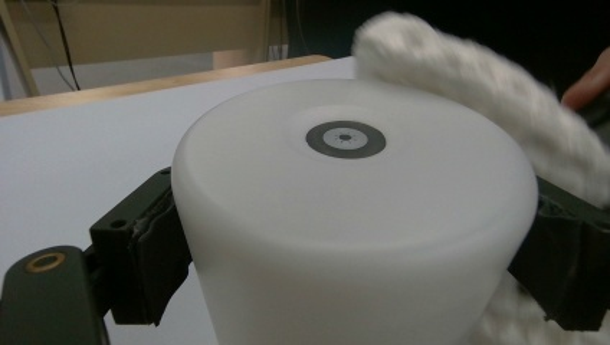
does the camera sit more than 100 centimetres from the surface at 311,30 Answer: yep
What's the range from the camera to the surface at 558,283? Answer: 6.9 centimetres
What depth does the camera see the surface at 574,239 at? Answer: 6.6 centimetres
